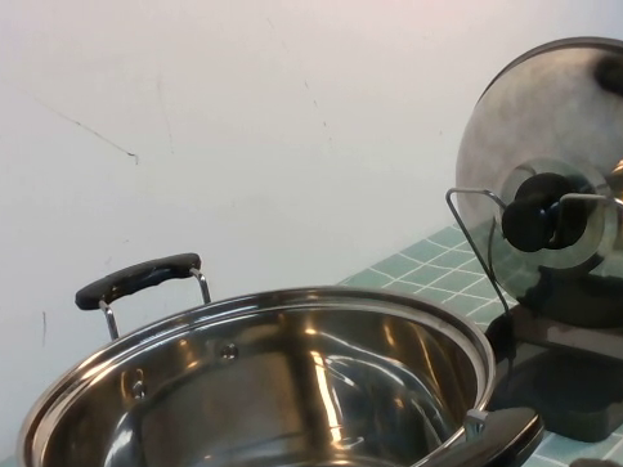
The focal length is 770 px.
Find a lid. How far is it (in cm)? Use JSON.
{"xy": [596, 116], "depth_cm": 51.9}
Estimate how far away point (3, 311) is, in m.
0.599
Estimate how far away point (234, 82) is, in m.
0.685
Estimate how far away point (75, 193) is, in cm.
61.2
